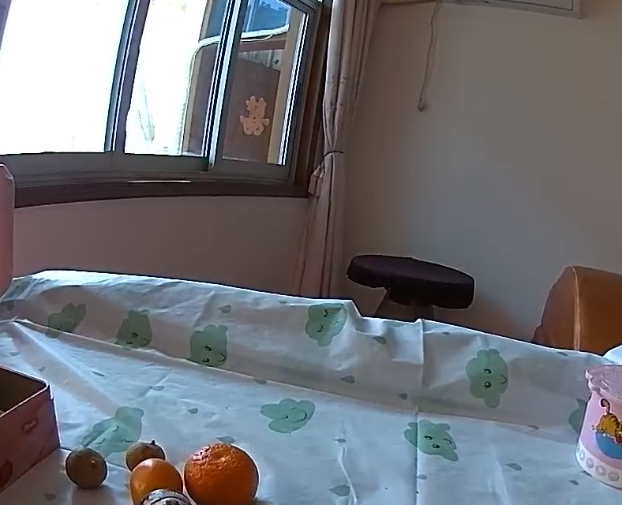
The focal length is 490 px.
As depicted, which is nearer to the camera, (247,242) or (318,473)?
(318,473)

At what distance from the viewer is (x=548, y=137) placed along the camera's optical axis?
7.312 feet

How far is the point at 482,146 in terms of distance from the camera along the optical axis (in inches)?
94.41

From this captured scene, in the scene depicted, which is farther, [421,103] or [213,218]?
[421,103]

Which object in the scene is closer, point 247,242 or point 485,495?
point 485,495

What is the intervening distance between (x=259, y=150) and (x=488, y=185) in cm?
116.0

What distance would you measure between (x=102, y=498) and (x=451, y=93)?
101.55 inches

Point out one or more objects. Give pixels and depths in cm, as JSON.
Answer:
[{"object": "big orange", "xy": [222, 477], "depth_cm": 25.2}, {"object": "counter", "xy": [427, 466], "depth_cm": 32.6}]

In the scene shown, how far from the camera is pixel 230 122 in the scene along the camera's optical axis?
210.8 cm

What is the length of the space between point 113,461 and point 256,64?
7.140 ft

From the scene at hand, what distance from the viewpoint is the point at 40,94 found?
128.7 cm

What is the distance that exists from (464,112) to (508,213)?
59.0cm

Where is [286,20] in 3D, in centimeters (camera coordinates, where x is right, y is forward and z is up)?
(-14.7, 229.9, 120.9)

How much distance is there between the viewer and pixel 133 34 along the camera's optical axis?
1493 millimetres

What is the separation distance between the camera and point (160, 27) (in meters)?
1.646

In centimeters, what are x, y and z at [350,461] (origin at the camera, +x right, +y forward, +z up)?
(2.8, 32.4, -15.0)

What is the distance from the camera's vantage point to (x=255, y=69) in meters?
2.201

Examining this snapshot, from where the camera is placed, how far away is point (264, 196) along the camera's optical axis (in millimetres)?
2221
